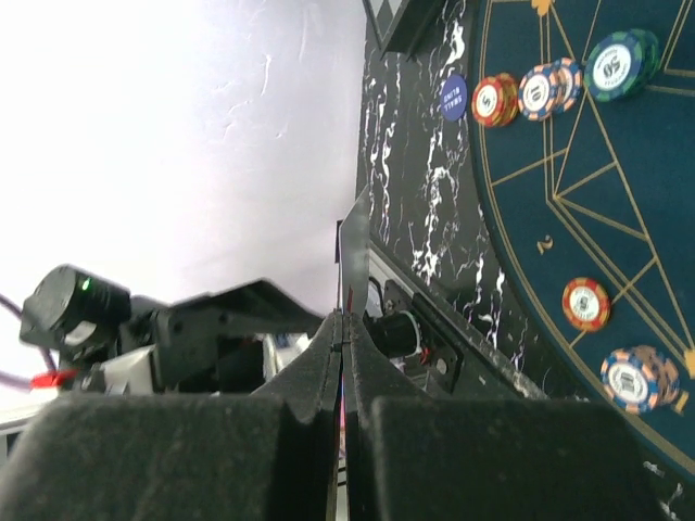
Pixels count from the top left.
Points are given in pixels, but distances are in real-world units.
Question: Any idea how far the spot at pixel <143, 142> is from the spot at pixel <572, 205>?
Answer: About 23.5 in.

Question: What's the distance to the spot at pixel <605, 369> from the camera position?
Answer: About 12.0 in.

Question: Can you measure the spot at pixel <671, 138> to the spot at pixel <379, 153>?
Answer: About 16.7 in.

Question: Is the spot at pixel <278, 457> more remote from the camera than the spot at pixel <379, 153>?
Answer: Nope.

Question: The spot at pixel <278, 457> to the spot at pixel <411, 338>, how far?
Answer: About 22.3 in.

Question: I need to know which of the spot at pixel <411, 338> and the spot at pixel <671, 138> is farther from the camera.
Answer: The spot at pixel <411, 338>.

